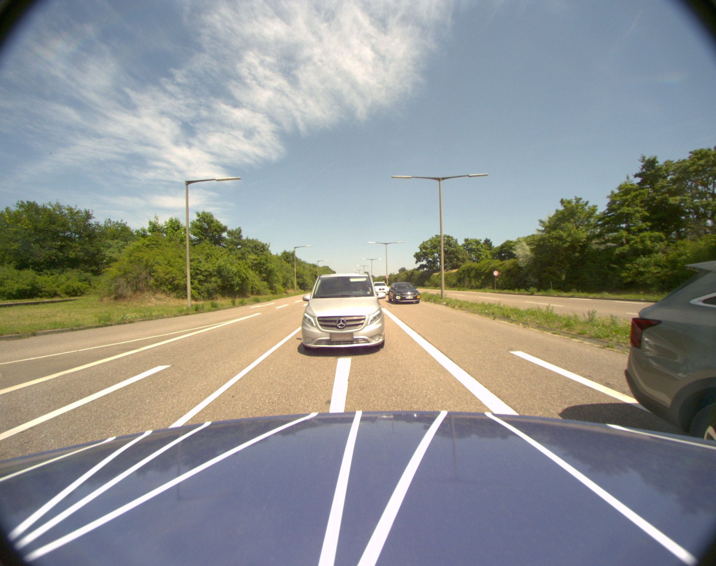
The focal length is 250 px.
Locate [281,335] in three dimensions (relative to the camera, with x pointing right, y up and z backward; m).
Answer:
(-2.64, -1.70, -8.56)

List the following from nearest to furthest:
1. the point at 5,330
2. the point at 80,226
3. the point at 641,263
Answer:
the point at 5,330, the point at 641,263, the point at 80,226

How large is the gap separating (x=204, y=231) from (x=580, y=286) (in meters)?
39.4

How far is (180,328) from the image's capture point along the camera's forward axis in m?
10.9

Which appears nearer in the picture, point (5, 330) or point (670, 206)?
point (5, 330)

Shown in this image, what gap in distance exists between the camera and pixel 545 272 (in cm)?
2633

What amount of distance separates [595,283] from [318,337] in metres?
26.2

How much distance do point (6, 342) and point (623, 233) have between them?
3436 centimetres

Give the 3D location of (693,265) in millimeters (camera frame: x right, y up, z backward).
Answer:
(20771, 1267, -15644)

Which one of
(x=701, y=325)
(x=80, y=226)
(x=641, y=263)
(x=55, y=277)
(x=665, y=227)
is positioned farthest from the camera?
(x=80, y=226)

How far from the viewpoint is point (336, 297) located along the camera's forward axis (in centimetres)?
755

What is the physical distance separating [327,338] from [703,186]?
95.1 ft

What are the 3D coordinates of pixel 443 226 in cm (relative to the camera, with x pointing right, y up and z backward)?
(588, 415, -1767)

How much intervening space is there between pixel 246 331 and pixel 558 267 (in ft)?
92.5

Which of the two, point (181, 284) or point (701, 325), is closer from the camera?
point (701, 325)

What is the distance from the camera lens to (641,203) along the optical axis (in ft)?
69.5

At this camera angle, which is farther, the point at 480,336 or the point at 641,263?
the point at 641,263

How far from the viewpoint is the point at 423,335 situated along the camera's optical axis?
790 cm

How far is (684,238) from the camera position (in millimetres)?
19644

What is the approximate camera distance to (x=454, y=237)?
64481 millimetres

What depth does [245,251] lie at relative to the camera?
100ft

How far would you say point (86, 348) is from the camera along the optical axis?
7685mm

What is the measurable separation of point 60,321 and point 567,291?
3500 centimetres
